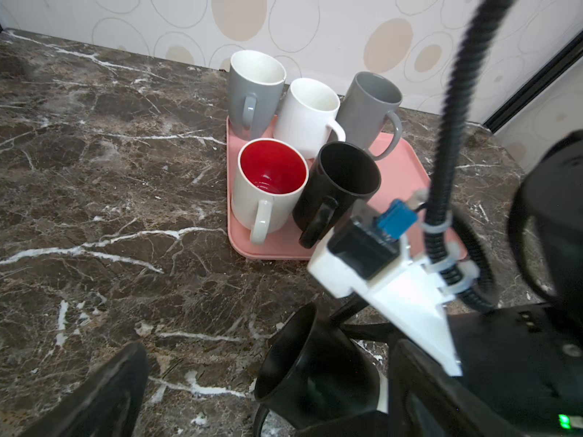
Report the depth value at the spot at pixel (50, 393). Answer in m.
Roughly 0.181 metres.
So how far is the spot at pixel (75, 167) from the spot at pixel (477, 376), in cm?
Best guess: 42.3 centimetres.
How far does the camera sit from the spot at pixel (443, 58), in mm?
It's about 616 millimetres away.
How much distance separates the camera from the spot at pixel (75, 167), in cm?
I'd say 28.5 centimetres.
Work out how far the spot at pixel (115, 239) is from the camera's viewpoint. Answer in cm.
It's roughly 25.8 centimetres from the lens.
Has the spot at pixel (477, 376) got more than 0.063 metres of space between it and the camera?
Yes
